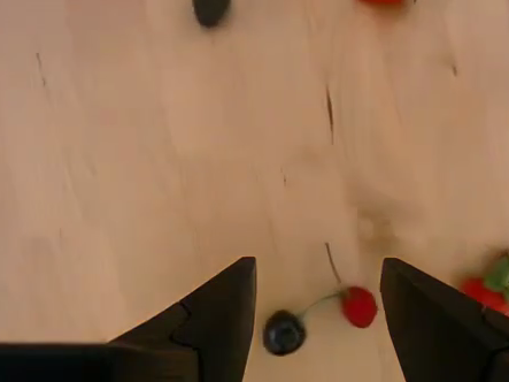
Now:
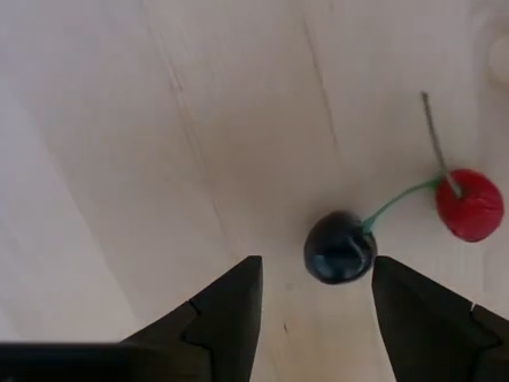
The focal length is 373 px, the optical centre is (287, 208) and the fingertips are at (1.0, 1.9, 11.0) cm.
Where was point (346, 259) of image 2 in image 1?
[287, 337]
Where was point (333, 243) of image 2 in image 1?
[281, 328]
